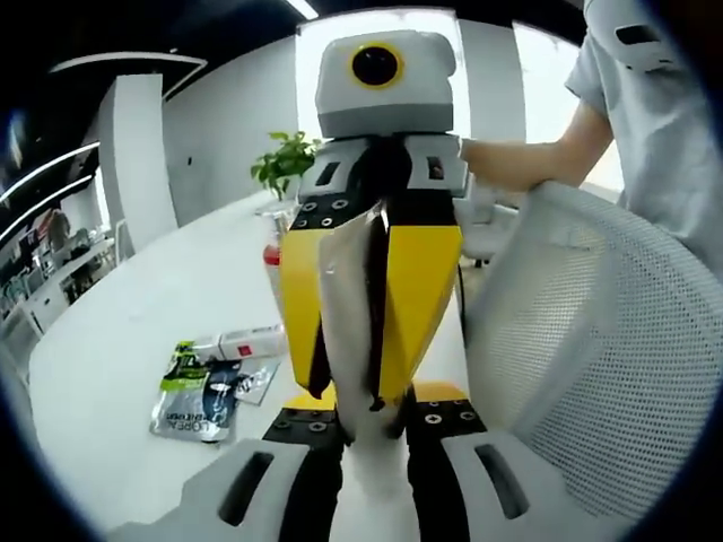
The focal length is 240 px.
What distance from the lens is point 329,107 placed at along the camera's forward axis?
0.361ft

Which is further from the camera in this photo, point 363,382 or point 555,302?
point 555,302

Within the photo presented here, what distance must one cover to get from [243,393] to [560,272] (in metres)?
0.329

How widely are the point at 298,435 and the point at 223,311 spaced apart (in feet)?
1.136

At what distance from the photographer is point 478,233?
5.268 feet

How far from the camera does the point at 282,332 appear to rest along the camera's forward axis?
25.0 cm

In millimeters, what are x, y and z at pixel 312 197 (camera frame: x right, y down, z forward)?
(-22, -30, 91)

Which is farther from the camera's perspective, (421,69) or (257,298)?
(257,298)

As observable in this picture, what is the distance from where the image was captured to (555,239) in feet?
0.576

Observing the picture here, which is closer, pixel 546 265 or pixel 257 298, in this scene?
pixel 546 265

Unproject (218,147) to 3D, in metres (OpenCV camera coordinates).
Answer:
(-1.871, -1.563, 2.310)

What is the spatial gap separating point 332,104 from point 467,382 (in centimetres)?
25.7

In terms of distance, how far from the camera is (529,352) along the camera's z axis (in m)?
0.164

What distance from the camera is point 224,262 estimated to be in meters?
0.507

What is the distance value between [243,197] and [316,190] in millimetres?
3077

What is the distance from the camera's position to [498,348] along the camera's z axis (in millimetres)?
203

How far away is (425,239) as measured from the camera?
0.063 metres

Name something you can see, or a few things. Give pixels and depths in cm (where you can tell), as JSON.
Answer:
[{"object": "white mesh chair", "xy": [588, 361]}, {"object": "bright window", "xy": [308, 85]}, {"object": "white table", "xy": [147, 339]}, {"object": "potted plant", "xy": [282, 169], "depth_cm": 93.5}]
